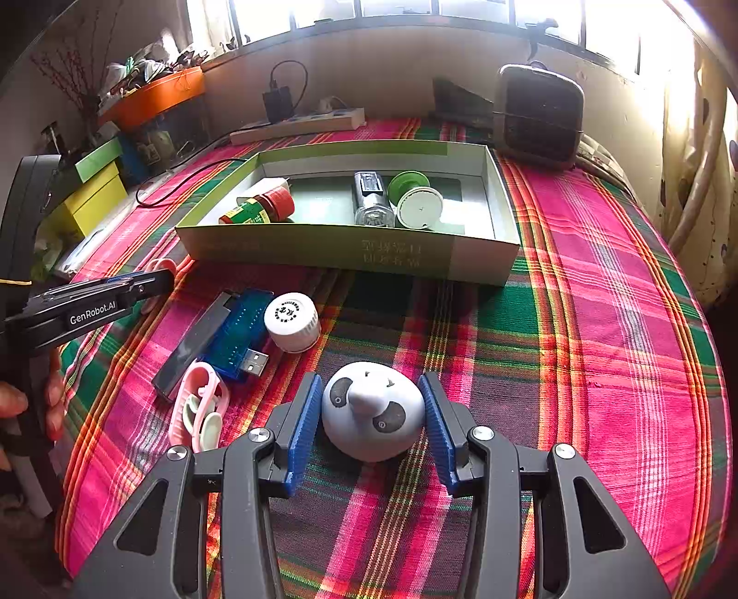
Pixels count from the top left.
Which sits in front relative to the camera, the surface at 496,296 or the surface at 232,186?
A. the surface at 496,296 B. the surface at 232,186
A.
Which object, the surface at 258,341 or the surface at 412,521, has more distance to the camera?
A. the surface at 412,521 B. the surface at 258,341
B.
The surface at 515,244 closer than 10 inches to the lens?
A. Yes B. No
A.
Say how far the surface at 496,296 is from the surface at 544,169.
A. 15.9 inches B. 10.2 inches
B.
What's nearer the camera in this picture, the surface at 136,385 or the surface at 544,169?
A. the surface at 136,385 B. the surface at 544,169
A.
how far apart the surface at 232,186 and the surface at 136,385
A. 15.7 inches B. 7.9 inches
B.
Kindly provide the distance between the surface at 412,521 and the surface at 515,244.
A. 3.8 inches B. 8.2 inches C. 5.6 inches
C.
